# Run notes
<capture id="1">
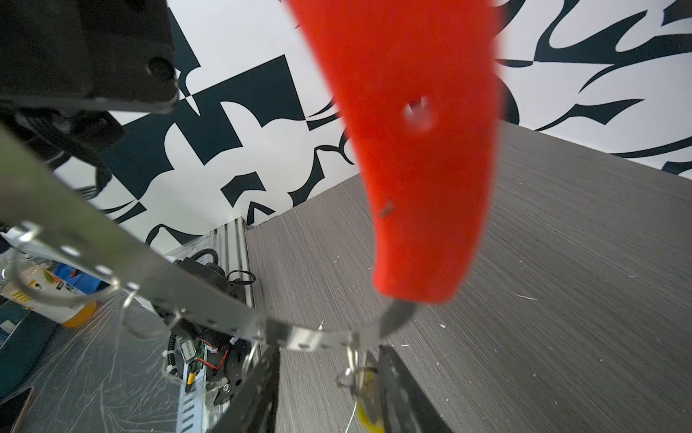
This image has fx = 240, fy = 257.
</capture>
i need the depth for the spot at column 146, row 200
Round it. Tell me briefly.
About 56 centimeters from the camera.
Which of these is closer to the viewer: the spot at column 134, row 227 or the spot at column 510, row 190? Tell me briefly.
The spot at column 510, row 190 is closer.
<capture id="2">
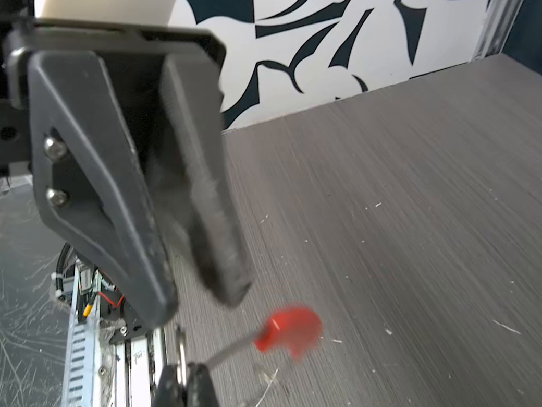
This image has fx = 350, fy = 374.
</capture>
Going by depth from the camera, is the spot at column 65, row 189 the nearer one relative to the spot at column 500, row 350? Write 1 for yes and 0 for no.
1
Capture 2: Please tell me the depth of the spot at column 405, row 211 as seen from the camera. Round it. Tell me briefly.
About 56 centimeters from the camera.
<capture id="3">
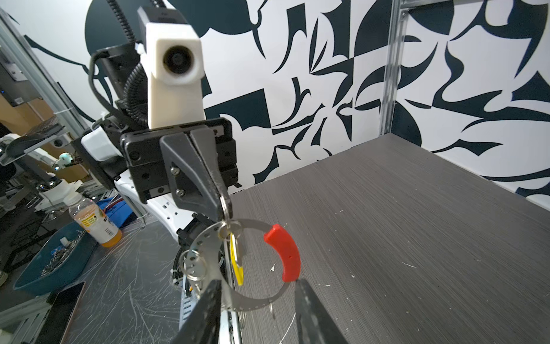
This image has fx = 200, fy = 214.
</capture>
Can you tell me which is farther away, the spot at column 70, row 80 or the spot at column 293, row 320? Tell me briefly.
The spot at column 70, row 80 is further away.
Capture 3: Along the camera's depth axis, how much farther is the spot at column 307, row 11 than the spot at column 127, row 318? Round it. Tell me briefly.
About 16 centimeters further away.
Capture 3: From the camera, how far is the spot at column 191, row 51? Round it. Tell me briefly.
Maybe 14 centimeters.
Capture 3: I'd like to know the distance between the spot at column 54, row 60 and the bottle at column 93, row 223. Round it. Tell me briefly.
~43 centimeters
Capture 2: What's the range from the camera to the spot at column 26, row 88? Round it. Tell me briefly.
10 centimeters, roughly.
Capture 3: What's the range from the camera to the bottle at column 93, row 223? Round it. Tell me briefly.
Somewhere near 58 centimeters.
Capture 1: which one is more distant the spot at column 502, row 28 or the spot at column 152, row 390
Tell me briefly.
That would be the spot at column 502, row 28.
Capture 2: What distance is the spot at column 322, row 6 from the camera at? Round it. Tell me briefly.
About 66 centimeters.
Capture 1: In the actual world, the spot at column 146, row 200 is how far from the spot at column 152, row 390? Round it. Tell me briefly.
Approximately 38 centimeters.
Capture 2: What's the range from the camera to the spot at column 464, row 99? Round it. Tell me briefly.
71 centimeters from the camera.
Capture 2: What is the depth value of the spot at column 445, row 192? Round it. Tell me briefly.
That's 58 centimeters.
